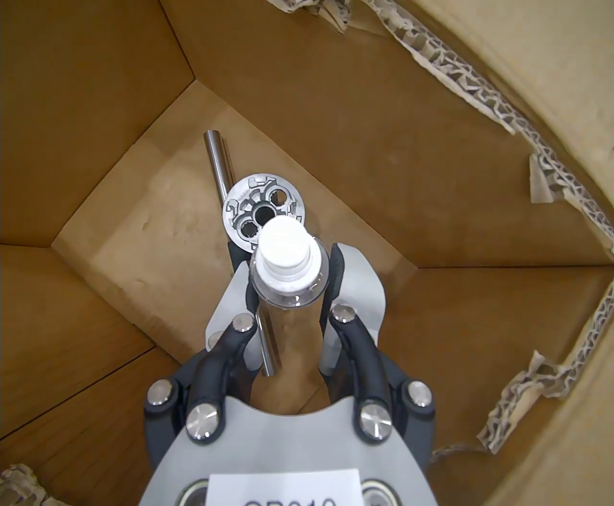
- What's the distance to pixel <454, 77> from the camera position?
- 7.3 centimetres
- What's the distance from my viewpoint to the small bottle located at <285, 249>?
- 7.9 centimetres
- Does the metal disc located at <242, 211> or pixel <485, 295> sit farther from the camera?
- the metal disc located at <242, 211>
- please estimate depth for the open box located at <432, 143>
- 9.9 centimetres
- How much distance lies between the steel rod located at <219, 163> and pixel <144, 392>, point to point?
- 19.0 centimetres
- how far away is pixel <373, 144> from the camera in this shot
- 12.7 centimetres
